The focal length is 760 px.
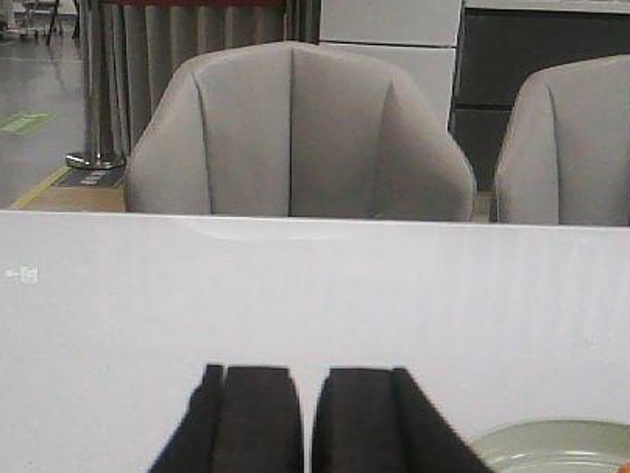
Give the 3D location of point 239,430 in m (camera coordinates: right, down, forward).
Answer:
(-0.009, 0.024, 0.096)

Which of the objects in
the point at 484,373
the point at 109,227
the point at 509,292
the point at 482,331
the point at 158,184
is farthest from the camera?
the point at 158,184

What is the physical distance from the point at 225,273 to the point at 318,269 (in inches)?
3.55

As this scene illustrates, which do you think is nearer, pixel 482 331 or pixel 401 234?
pixel 482 331

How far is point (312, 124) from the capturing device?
115.0 cm

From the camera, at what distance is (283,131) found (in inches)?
45.41

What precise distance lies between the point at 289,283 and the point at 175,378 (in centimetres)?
19.3

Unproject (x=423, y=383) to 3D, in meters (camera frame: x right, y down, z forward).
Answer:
(0.076, 0.102, 0.535)

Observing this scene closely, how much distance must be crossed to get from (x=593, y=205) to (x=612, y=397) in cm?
70.5

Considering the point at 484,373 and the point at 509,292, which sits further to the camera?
the point at 509,292

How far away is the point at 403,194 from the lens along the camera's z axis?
1.104 m

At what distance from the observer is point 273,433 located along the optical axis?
0.096 m

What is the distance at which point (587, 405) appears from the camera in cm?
51.6

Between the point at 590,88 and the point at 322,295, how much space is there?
714mm

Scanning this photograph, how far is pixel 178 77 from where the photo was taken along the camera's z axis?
44.02 inches

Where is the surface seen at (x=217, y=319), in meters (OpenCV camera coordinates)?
(-0.079, 0.067, 0.619)

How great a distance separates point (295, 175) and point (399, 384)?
1059 mm

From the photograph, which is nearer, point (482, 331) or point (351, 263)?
point (482, 331)

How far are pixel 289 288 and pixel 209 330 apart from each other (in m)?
0.106

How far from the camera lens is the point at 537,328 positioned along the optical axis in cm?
62.7

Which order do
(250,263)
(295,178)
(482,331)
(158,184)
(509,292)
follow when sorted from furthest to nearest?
(295,178)
(158,184)
(250,263)
(509,292)
(482,331)

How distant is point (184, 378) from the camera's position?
526mm

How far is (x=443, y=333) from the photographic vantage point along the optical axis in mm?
611
